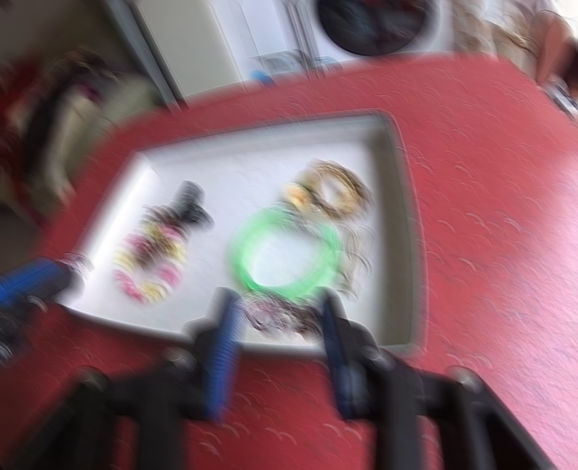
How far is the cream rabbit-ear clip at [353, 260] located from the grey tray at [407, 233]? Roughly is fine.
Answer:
about 0.04 metres
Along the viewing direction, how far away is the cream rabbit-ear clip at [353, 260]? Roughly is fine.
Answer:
about 0.21 metres
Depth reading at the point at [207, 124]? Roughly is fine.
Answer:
about 0.40 metres
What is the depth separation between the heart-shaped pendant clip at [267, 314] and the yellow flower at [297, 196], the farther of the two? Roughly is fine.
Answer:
about 0.12 metres
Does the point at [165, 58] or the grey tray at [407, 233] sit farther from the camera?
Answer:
the point at [165, 58]
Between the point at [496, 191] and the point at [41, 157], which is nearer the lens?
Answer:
the point at [496, 191]
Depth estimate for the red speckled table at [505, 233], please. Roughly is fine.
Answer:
about 0.19 metres
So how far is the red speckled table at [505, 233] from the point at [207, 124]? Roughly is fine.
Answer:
about 0.39 metres
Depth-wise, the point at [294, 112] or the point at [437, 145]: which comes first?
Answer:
the point at [437, 145]
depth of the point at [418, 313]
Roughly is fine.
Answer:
about 0.15 metres
